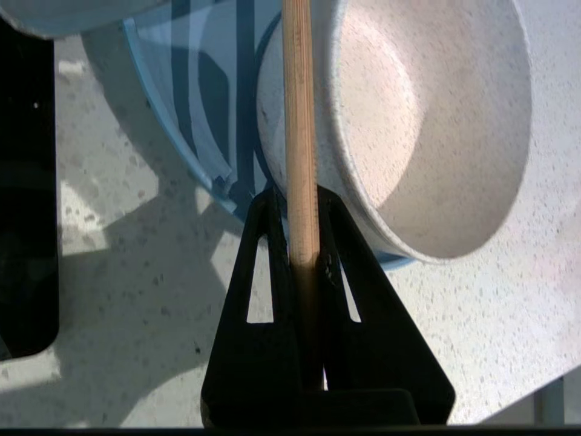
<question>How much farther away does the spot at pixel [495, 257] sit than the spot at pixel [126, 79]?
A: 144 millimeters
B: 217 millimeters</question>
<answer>A</answer>
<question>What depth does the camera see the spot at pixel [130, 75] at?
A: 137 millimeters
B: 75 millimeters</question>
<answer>A</answer>
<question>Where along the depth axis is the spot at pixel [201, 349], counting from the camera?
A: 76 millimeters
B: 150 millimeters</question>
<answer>B</answer>
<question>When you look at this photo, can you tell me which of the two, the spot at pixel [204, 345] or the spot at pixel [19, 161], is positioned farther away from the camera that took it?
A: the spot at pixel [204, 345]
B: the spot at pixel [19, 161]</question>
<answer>A</answer>
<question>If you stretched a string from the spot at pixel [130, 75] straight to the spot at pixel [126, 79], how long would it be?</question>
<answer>2 millimeters</answer>
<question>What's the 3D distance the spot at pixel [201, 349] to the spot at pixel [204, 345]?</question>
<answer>2 millimeters</answer>
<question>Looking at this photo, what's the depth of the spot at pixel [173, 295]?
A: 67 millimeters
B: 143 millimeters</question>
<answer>B</answer>
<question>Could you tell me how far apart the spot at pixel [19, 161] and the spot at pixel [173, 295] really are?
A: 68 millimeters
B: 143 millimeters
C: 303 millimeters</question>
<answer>A</answer>
